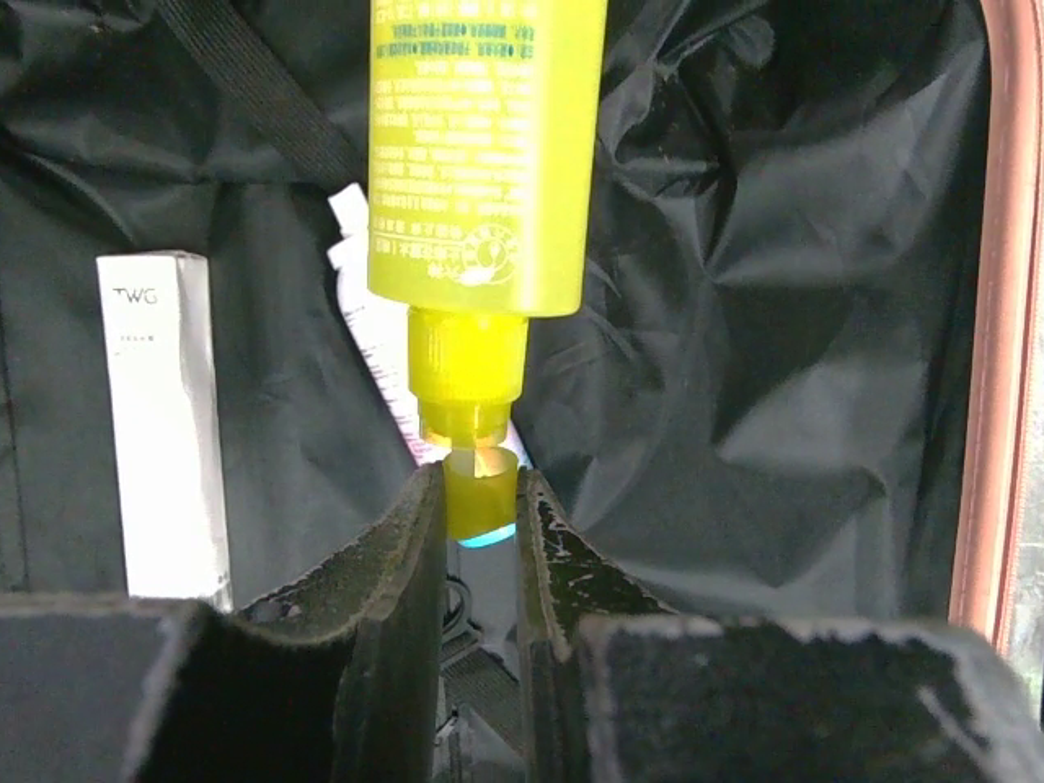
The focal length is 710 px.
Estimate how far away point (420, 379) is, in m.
0.14
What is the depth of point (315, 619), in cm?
7.2
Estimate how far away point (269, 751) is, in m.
0.04
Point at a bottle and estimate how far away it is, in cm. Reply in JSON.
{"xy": [485, 64], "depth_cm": 11.5}
